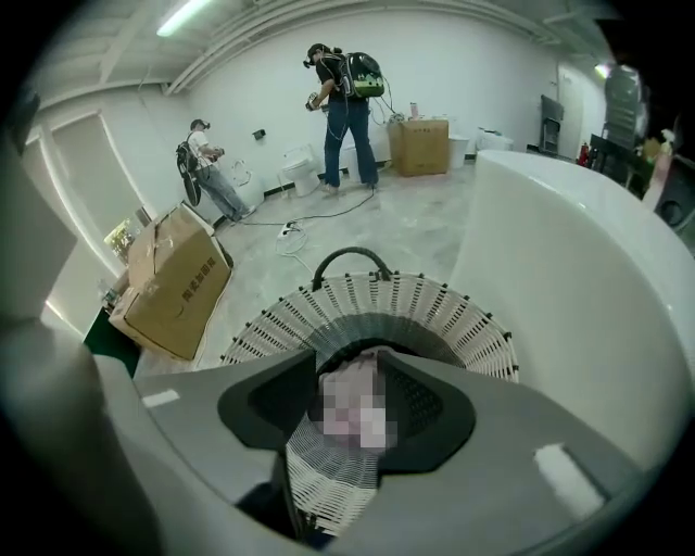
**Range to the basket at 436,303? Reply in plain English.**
In this image, the depth of the basket at 436,303 is roughly 26.9 centimeters.

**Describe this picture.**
A fisheye view past a gripper shows a woven container with a dark handle, with cardboard boxes and two people wearing backpacks in a white-walled room behind it.

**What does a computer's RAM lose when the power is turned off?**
The data stored in it

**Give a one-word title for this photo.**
Workspace

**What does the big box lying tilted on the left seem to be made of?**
It seems to be made of brown cardboard.

